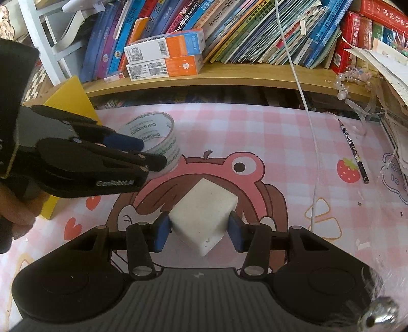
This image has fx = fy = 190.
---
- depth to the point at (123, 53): 356 millimetres.
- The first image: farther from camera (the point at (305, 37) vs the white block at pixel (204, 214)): The point at (305, 37).
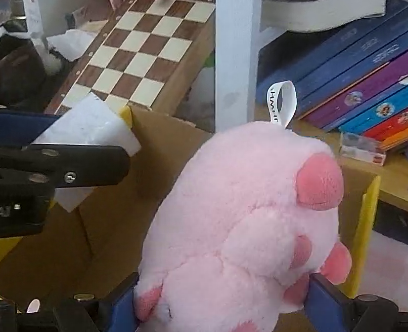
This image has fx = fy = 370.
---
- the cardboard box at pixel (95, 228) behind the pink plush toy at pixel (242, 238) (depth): 244 millimetres.
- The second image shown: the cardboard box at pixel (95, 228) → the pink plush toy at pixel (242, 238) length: 274 millimetres.
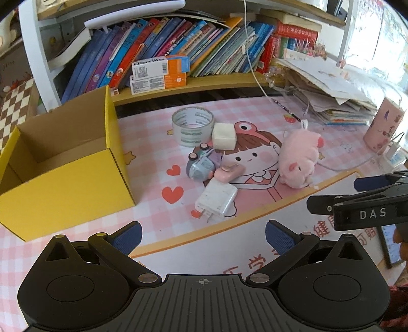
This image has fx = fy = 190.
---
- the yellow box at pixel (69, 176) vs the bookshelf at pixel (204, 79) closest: The yellow box.
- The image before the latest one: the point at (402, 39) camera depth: 344 millimetres.
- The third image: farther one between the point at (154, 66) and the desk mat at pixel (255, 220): The point at (154, 66).
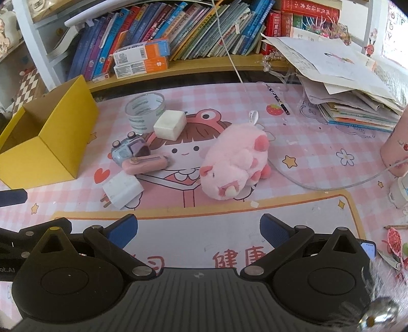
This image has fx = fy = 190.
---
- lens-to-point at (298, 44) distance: 303 millimetres.
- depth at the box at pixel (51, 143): 243 millimetres.
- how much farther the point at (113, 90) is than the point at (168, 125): 211 millimetres.
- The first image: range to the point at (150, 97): 461 millimetres.
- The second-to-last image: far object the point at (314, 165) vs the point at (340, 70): The point at (340, 70).
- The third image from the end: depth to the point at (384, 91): 382 millimetres.
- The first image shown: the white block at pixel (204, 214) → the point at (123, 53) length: 414 millimetres.
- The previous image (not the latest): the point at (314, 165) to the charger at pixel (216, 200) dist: 177 millimetres.
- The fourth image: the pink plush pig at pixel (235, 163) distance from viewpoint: 225 millimetres.
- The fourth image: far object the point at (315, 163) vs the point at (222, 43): The point at (222, 43).
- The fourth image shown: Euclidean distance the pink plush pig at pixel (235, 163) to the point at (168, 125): 151 millimetres.
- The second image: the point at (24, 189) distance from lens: 107 millimetres.
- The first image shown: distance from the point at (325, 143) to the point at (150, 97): 415 millimetres.
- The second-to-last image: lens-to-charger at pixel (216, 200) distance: 259 millimetres.
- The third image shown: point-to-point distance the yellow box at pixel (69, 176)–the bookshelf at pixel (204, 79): 452 millimetres.
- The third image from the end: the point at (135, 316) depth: 118 millimetres.
